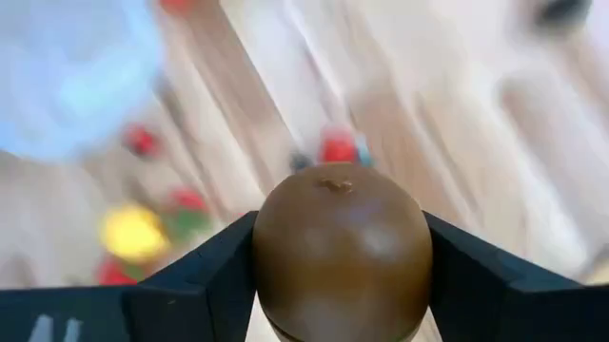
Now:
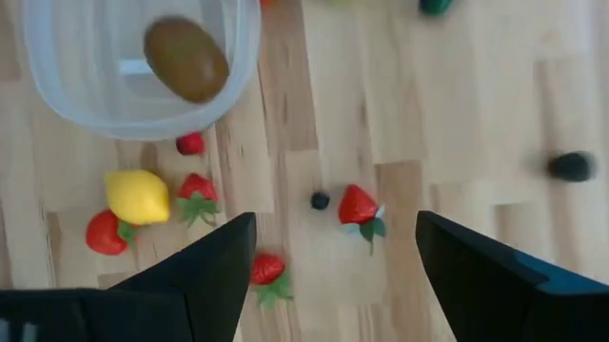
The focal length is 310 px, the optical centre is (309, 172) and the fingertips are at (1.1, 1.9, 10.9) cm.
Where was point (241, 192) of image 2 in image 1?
[227, 194]
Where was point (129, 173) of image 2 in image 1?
[123, 212]
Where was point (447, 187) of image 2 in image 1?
[431, 87]
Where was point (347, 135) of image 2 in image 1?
[302, 85]
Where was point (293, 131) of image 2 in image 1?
[249, 106]
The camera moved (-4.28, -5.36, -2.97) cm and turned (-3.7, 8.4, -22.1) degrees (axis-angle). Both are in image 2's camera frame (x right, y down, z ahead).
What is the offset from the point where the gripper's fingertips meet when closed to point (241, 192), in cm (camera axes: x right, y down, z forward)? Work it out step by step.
In image 1: (227, 194)
Lens distortion: small
Corrected for the turn = (227, 194) rotated by (3.7, -8.4, 22.1) degrees = (179, 132)
Parallax in x = 179 − 241 = -62 px
Pixels from centre = 179 − 309 = -130 px
Depth = (focal length × move right − pixels from centre × move ahead) / parallax = (310 × (-4.28) − (-130) × (-2.97)) / (-62) = (-1326.8 − 386.1) / (-62) = -1712.9 / (-62) = 27.6 cm
Right of the camera = (x − centre x) × depth / focal length = (241 − 309) × 27.6 / 310 = -6.1 cm
Down from the camera = (y − centre y) × depth / focal length = (192 − 172) × 27.6 / 310 = 1.8 cm
From the fingertips = (right, down, depth) − fingertips = (-6.1, 1.8, 27.6) − (1.1, 1.9, 10.9) = (-7.2, -0.1, 16.7) cm
Between the fingers? no
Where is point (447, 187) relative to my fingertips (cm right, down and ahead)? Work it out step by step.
In image 1: (431, 87)
Lens distortion: small
Corrected for the turn = (431, 87) rotated by (3.7, -8.4, 22.1) degrees = (409, 113)
Parallax in y = 113 − 187 = -74 px
Pixels from centre = 113 − 172 = -59 px
Depth = (focal length × move down − pixels from centre × move ahead) / parallax = (310 × (-5.36) − (-59) × (-2.97)) / (-74) = (-1661.6 − 175.23) / (-74) = -1836.83 / (-74) = 24.8 cm
Right of the camera = (x − centre x) × depth / focal length = (447 − 309) × 24.8 / 310 = 11.0 cm
Down from the camera = (y − centre y) × depth / focal length = (187 − 172) × 24.8 / 310 = 1.2 cm
From the fingertips = (right, down, depth) − fingertips = (11.0, 1.2, 24.8) − (1.1, 1.9, 10.9) = (9.9, -0.7, 13.9) cm
Between the fingers? no
